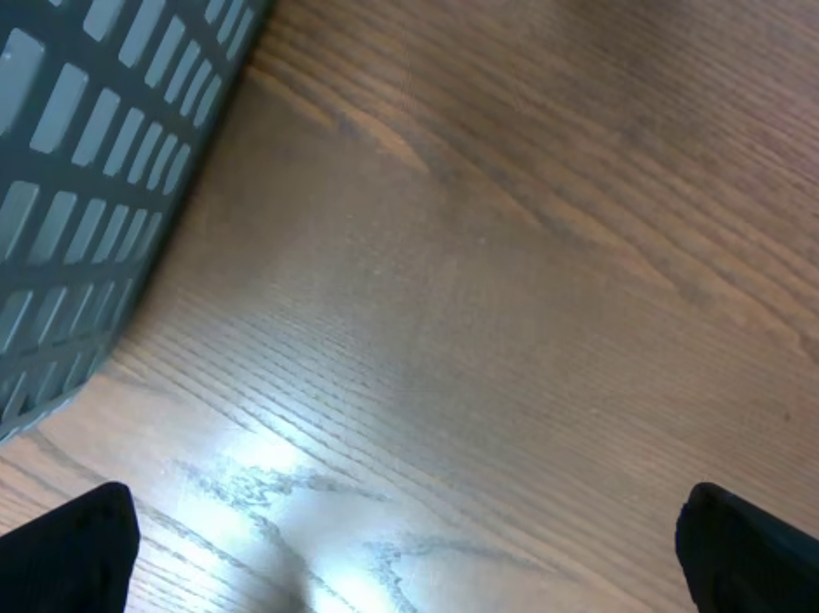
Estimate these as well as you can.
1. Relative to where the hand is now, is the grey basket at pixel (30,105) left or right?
left
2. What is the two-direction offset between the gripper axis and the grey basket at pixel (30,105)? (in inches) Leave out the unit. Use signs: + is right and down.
[-3.9, -2.2]
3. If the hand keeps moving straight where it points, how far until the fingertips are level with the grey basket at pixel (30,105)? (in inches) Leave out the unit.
3.4
